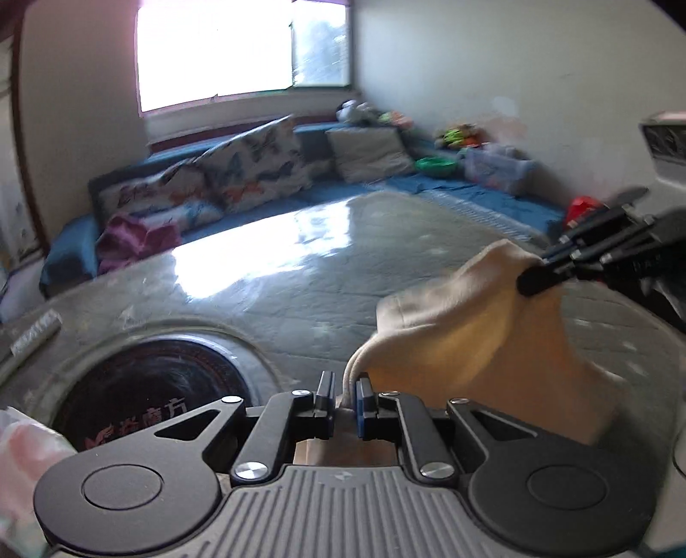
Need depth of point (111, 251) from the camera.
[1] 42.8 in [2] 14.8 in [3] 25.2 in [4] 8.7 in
1
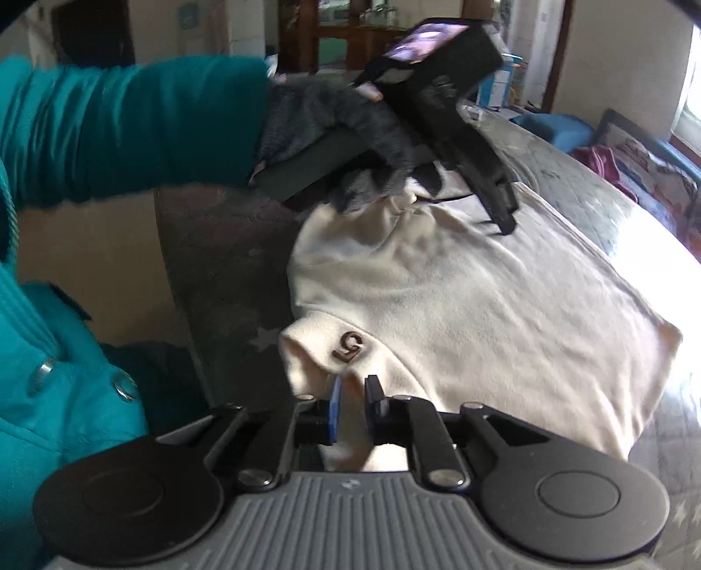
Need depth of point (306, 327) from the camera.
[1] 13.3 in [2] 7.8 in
2
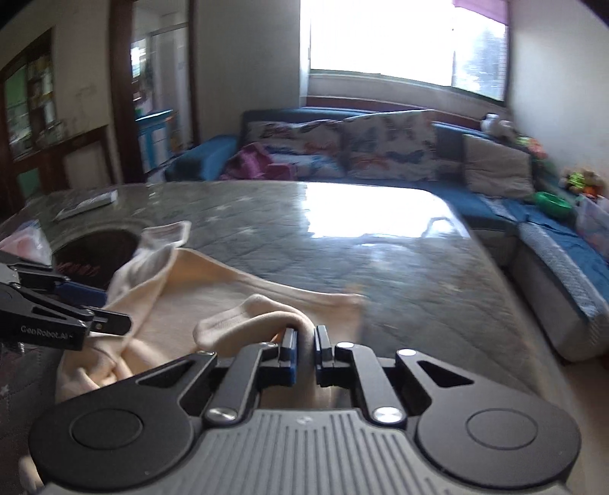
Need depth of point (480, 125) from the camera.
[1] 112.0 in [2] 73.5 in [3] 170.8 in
2
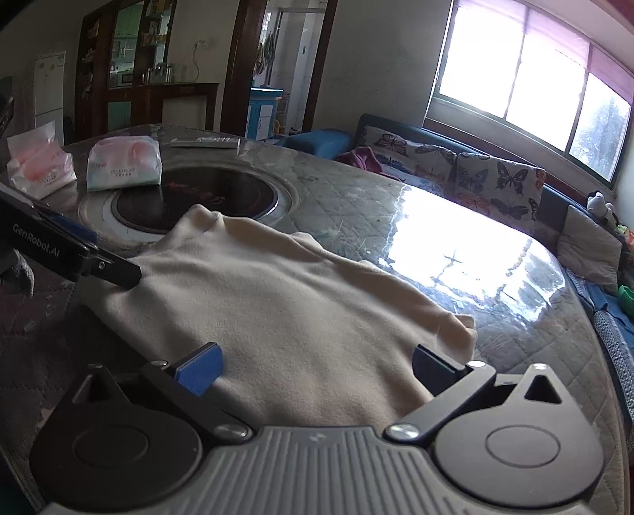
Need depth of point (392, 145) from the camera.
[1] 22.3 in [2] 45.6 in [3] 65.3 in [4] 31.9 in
3
